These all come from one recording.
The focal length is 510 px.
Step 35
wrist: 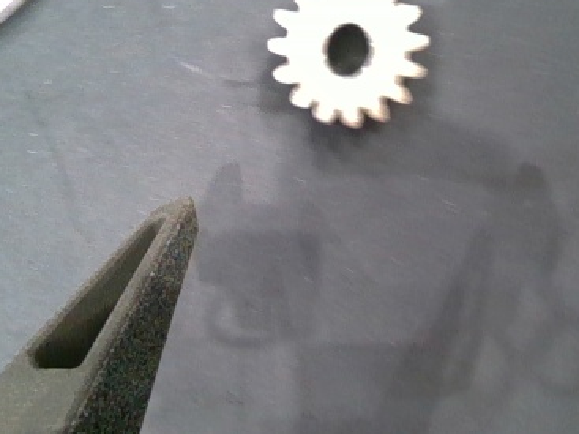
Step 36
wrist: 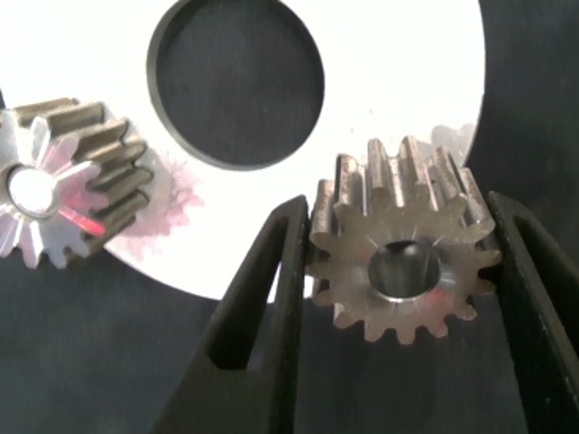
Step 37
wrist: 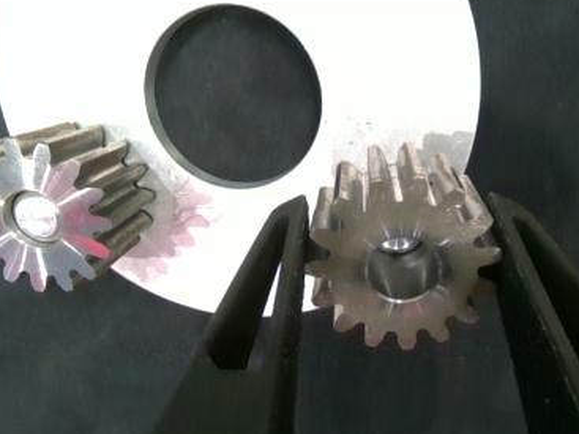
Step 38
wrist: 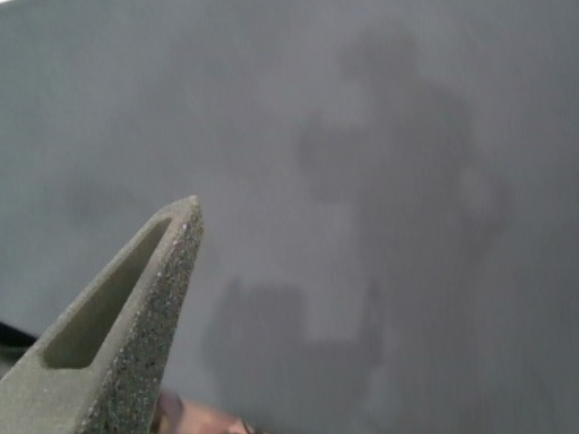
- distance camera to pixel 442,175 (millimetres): 393
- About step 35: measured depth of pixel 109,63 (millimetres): 180
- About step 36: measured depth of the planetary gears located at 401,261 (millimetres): 112
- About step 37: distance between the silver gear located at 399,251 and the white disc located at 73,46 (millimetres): 106
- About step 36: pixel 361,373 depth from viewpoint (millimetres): 180
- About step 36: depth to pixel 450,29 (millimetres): 132
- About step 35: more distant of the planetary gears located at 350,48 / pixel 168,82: pixel 168,82
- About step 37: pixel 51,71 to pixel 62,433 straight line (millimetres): 142
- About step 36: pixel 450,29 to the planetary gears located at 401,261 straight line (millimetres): 65
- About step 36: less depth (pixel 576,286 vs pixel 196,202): pixel 576,286
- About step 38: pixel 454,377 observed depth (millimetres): 382
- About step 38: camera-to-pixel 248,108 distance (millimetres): 390
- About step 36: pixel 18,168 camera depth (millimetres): 134
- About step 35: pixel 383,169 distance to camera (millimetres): 180
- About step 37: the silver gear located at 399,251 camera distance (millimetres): 111
